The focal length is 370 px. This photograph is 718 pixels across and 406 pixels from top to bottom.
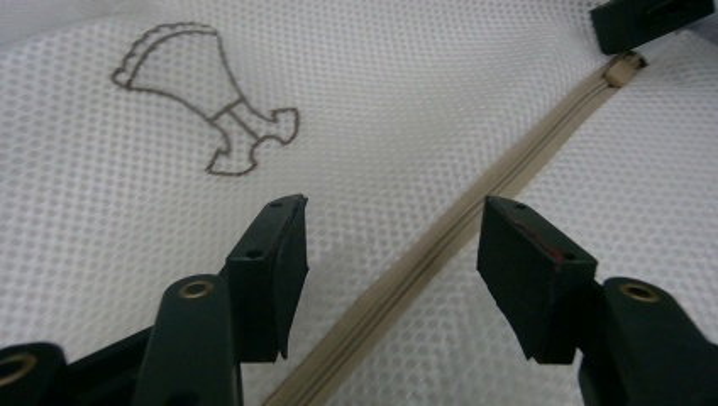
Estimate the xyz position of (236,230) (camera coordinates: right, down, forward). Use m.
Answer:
(-0.047, 0.011, 0.142)

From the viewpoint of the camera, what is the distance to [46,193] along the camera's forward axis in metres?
0.139

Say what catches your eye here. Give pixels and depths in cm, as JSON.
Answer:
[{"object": "zipper", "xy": [441, 246], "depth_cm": 13.9}]

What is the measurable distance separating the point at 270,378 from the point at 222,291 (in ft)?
0.159

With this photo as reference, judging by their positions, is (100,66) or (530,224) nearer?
(530,224)

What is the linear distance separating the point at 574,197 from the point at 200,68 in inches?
7.10

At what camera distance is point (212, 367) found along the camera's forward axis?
5.0cm

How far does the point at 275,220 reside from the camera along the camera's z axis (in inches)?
3.43

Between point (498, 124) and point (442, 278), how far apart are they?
0.085 meters

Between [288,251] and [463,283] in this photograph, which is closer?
[288,251]

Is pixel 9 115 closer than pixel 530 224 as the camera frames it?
No

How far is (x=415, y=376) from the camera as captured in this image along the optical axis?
127mm

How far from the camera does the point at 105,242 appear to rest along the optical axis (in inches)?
5.52

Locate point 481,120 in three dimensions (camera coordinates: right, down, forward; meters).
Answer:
(0.058, -0.039, 0.175)

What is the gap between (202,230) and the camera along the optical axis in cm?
14.1

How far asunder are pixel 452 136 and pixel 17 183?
16.9cm

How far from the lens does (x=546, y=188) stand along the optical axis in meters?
0.165

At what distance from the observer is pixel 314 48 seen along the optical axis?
0.636ft
